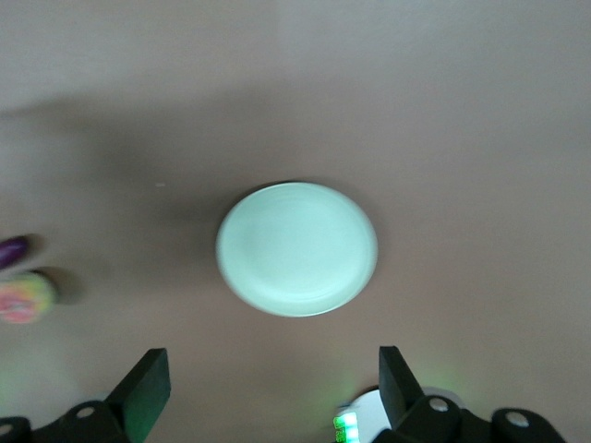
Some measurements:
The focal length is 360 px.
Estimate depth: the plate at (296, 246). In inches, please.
~21.0 inches.
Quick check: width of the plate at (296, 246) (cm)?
~23.2 centimetres.
